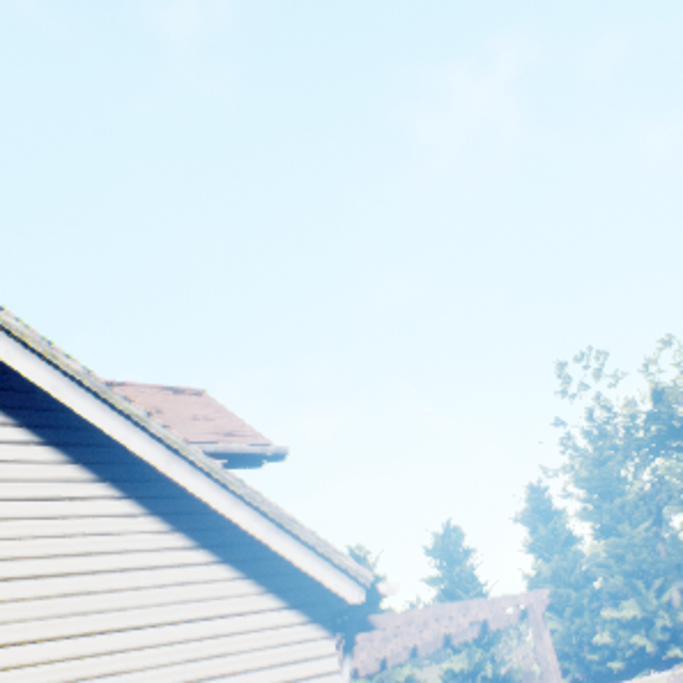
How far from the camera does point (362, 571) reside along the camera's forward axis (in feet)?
22.7

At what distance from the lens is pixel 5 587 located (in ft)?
19.2

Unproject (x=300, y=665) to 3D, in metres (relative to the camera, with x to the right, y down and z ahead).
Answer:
(-0.36, 3.00, 6.64)

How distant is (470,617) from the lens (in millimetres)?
9150

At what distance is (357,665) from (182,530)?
20.2 ft

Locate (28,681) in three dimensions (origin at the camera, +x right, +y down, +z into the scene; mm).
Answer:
(-2213, 2506, 5594)

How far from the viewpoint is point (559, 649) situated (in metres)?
36.0

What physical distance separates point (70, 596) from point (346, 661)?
2552 mm

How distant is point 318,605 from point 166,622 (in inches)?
57.3

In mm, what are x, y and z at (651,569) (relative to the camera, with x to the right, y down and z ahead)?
(14975, 11001, 32385)

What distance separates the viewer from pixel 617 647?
105ft

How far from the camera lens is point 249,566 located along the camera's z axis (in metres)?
6.91

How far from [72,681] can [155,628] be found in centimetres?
71

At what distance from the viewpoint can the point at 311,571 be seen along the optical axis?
22.1ft

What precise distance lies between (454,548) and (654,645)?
559 inches

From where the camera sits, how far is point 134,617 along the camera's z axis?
6183 mm

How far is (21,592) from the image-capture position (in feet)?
19.4
